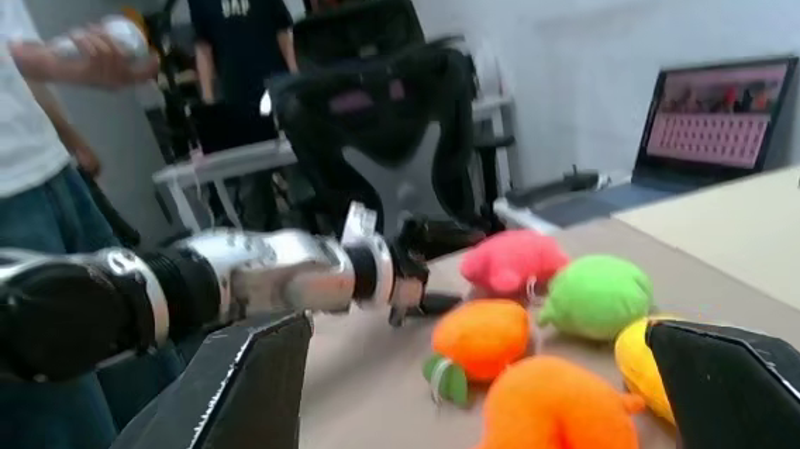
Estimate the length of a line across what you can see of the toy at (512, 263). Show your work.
Real size ~ 8.2 cm
Edges: (485, 291), (542, 234)
Size in the image = sqrt((542 - 485)**2 + (291 - 234)**2) = 81 px
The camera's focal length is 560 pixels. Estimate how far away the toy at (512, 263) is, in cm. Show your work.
Depth = focal length * real size / size in the image = 560 * 8.2 / 81 = 56.7 cm
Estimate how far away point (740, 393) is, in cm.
7.5
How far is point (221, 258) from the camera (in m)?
0.385
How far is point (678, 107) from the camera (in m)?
1.045
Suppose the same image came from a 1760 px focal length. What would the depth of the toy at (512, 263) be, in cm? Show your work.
Depth = focal length * real size / size in the image = 1760 * 8.2 / 81 = 178.2 cm
